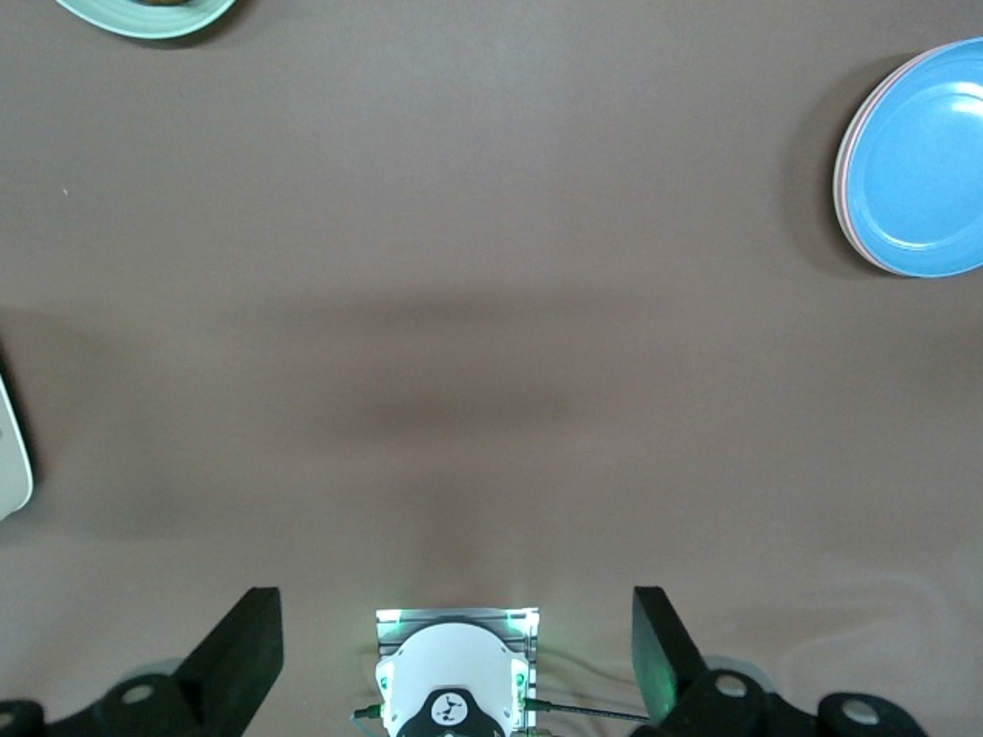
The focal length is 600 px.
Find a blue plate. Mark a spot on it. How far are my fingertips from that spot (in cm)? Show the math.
Where the fingertips would meet: pixel (459, 600), depth ≈ 16.4 cm
Blue plate: pixel (922, 161), depth ≈ 53.9 cm
Ahead = object depth - fingertip depth = 53.9 - 16.4 = 37.5 cm
Right of the fingertips ≈ 39.9 cm
Down from the fingertips ≈ -25.7 cm
Straight-line distance = √(ahead² + right² + down²) = √(37.5² + 39.9² + (-25.7)²) = 60.5 cm
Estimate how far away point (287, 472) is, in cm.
63.0
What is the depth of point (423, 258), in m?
0.56
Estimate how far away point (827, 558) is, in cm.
70.5
